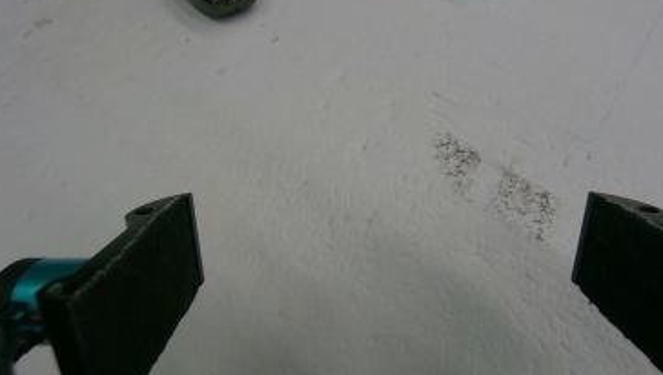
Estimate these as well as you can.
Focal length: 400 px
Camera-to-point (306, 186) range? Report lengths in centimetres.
14.9 centimetres
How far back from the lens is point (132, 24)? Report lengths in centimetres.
20.9 centimetres
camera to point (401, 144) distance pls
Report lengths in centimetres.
15.8 centimetres
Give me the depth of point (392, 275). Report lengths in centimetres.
12.9 centimetres
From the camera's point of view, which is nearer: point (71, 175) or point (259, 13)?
Point (71, 175)
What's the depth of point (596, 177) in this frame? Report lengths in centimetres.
14.5 centimetres
